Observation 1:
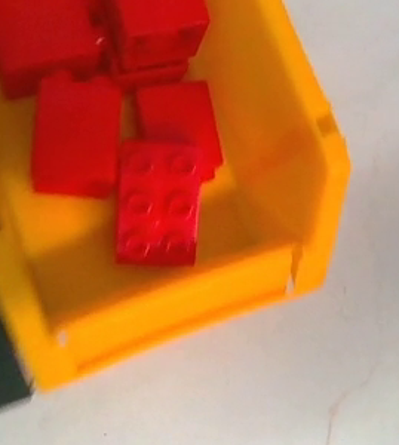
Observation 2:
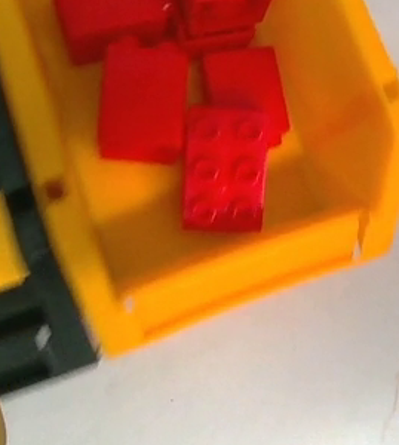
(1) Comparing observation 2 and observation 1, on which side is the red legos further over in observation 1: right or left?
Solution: Left
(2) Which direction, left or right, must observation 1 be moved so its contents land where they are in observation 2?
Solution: Right
